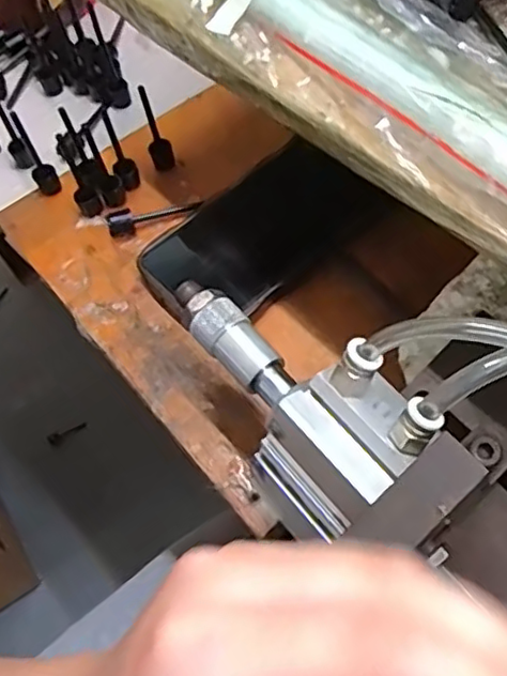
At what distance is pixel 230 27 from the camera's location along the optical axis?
0.972 feet

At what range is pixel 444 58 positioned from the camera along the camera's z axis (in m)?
0.27

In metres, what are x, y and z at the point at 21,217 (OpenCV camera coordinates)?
(-0.148, -0.079, 0.437)

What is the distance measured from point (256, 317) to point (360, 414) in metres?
0.14

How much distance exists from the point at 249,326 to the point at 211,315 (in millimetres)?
18

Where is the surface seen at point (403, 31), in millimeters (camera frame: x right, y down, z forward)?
(66, -133, 279)

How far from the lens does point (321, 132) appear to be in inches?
10.56

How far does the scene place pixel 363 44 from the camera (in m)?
0.26

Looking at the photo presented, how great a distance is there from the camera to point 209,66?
309 mm

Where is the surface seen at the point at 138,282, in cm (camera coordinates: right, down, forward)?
(-6.7, -3.4, 40.0)

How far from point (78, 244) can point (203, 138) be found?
0.364 feet

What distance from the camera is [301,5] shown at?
28.1cm

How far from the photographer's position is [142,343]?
0.38 meters

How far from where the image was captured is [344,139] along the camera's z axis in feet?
0.86

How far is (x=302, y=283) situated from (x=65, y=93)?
25.1 centimetres

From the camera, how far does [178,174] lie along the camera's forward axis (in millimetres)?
440
